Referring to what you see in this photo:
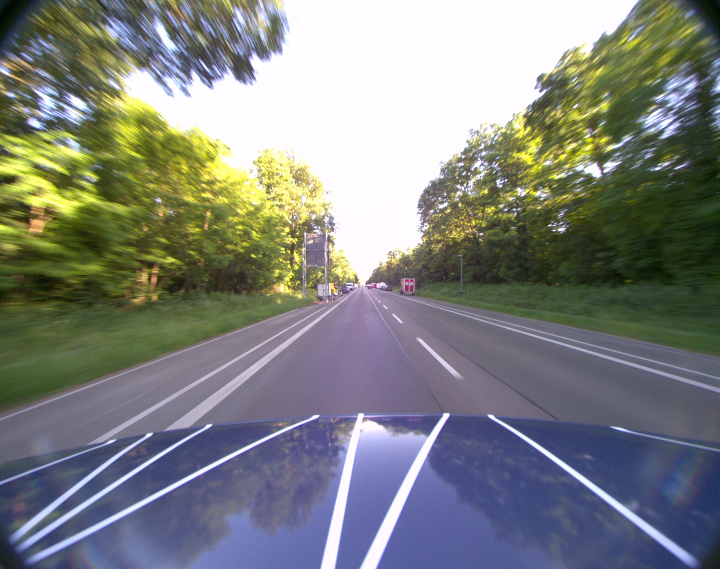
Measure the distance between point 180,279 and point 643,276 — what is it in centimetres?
2980

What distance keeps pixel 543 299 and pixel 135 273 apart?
26.5 m

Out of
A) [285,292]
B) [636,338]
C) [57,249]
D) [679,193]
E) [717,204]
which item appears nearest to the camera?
[636,338]

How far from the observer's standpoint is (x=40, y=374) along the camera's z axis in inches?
174

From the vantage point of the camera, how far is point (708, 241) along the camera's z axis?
10709mm

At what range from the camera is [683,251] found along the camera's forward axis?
37.8 ft

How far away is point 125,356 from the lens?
20.3 feet

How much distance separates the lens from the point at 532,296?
19399 millimetres

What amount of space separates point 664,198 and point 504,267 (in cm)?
1833

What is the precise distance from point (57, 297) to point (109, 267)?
2.55m

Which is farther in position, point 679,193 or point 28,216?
point 679,193

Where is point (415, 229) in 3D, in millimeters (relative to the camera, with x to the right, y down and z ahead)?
(9519, -10007, 44029)

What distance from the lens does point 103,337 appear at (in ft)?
29.5

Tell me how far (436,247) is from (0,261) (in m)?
43.7

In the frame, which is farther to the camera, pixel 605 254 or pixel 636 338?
pixel 605 254

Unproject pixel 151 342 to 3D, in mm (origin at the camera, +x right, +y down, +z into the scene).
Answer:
(-5595, 1479, 6740)

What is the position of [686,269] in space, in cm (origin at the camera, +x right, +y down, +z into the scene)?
(1510, -84, 1173)

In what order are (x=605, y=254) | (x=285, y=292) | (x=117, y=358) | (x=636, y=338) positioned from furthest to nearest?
(x=285, y=292)
(x=605, y=254)
(x=636, y=338)
(x=117, y=358)

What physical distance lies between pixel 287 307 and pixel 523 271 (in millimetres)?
25790

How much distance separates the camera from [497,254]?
110 ft

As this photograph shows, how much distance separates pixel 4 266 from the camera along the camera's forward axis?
29.0 ft

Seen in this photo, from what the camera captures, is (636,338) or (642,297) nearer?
(636,338)

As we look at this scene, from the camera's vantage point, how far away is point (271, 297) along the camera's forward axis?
1120 inches
